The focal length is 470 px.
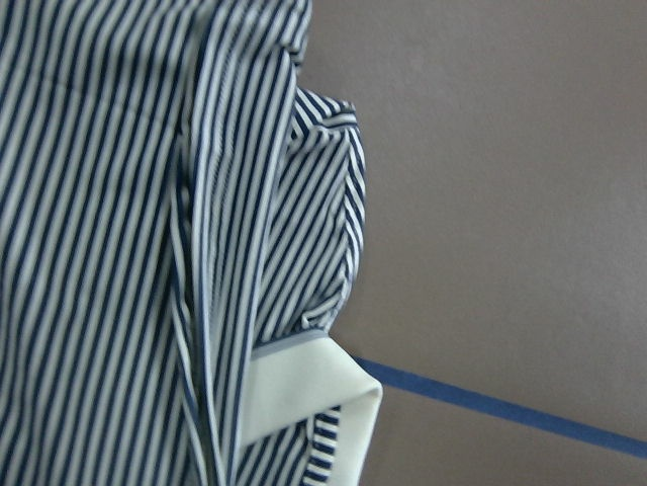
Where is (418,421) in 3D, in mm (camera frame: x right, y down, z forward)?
(50, 96, 249)

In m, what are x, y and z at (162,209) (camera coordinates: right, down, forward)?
(-0.076, -0.015, 0.218)

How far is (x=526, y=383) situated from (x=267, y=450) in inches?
5.98

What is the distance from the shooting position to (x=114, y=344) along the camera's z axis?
0.205 meters

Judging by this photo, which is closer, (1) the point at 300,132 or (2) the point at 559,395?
(1) the point at 300,132

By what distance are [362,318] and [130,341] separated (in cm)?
11.2

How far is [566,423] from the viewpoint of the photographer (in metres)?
0.274

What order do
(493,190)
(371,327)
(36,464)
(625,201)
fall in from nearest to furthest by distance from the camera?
1. (36,464)
2. (371,327)
3. (493,190)
4. (625,201)

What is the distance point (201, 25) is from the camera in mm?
230

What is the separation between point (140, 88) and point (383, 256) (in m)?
0.146

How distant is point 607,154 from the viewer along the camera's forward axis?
0.301 metres

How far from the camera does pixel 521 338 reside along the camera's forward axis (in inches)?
10.65

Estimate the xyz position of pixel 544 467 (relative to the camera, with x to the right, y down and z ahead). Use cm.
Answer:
(12.6, 13.0, 26.8)

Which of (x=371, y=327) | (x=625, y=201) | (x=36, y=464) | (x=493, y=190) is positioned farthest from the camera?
(x=625, y=201)

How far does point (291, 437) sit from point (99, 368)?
0.306 feet

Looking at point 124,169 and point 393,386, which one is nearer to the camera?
point 124,169

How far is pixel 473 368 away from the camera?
0.855 ft

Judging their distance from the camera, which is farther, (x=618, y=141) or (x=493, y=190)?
(x=618, y=141)

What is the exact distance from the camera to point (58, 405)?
19.6 centimetres

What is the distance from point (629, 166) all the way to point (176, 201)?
0.284m

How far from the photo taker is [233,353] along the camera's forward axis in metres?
0.217

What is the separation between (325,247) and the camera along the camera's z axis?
0.233 metres

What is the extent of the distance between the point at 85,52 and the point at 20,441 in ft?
0.562
